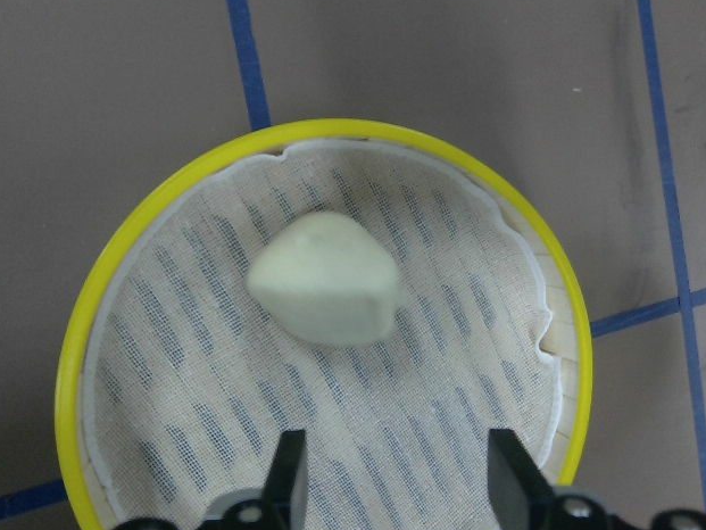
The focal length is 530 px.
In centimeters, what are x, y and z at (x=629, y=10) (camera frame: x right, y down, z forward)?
(16.6, -15.2, 31.3)

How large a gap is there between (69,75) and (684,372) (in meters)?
0.38

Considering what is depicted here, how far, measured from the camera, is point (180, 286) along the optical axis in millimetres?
227

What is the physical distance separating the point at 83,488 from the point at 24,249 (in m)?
0.11

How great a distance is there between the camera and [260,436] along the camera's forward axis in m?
0.23

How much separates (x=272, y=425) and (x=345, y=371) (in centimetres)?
4.1

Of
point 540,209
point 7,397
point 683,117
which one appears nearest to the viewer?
point 7,397

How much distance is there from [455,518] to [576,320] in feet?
0.38

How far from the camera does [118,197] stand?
238 mm

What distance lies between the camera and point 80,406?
195mm

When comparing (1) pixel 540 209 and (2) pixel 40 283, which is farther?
(1) pixel 540 209

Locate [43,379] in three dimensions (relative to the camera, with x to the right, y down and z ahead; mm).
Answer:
(-136, 50, 232)

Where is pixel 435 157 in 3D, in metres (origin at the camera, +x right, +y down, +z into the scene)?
(0.037, -0.048, 0.235)

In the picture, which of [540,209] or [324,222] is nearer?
[324,222]

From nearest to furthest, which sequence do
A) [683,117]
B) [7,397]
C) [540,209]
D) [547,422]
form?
[7,397] < [547,422] < [540,209] < [683,117]

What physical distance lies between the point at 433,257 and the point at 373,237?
0.107 feet

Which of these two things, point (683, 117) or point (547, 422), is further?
point (683, 117)

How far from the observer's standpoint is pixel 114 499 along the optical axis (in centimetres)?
21.4

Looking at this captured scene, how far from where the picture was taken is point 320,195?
9.57 inches

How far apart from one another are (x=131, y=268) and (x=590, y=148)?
0.847 feet

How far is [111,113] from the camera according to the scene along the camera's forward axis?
236mm

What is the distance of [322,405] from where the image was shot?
243mm

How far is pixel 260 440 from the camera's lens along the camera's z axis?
9.23 inches
